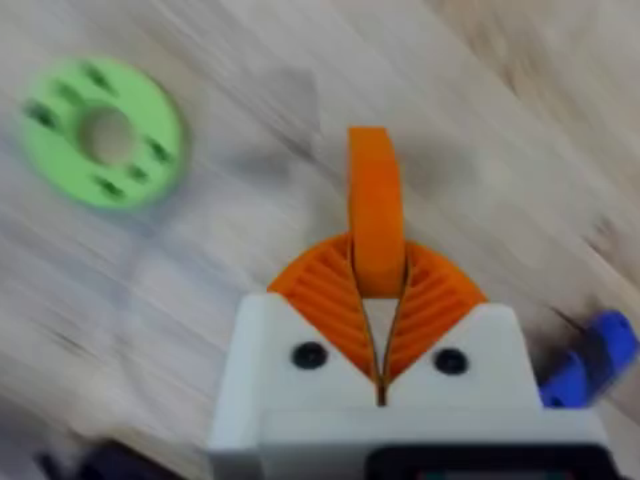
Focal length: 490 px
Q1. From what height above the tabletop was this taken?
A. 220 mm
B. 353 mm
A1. B

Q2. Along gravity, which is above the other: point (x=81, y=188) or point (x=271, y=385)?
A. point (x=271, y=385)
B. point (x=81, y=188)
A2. A

